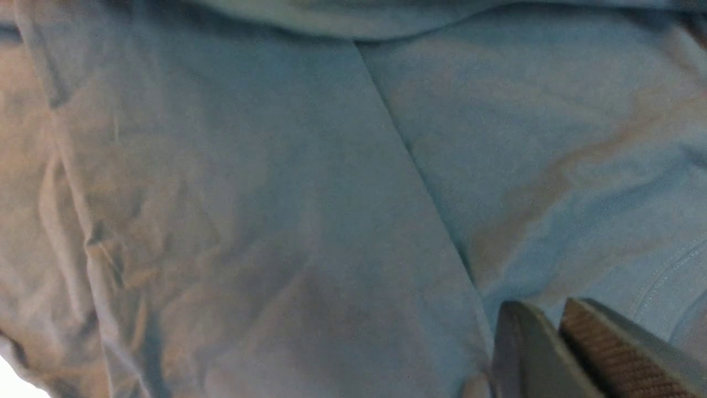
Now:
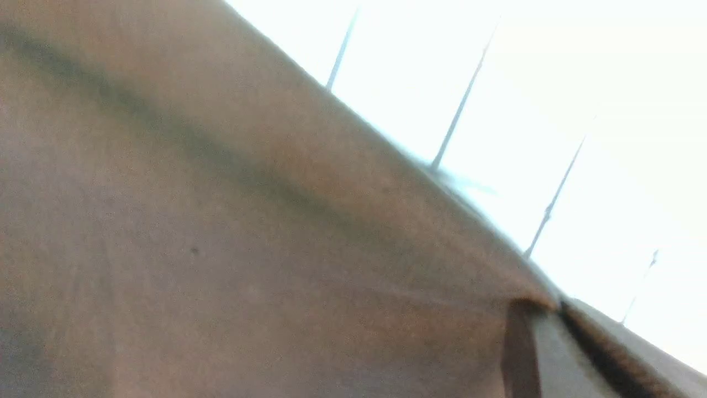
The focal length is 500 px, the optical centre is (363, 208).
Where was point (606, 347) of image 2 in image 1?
on the gripper
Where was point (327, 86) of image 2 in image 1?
out of view
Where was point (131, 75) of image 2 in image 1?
out of view
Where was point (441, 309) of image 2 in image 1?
out of view
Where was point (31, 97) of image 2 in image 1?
out of view
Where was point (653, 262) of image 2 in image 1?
out of view
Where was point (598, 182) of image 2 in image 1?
out of view
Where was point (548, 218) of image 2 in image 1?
out of view
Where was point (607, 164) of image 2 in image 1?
out of view
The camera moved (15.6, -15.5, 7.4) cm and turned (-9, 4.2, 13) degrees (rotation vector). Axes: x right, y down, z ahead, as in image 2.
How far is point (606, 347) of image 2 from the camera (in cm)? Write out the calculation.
Same point in image 1: it moves with the camera, so can't triangulate
Depth: about 8.9 cm
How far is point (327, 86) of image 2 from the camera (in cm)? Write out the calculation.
Same point in image 1: out of view, so can't triangulate
Depth: about 17.6 cm
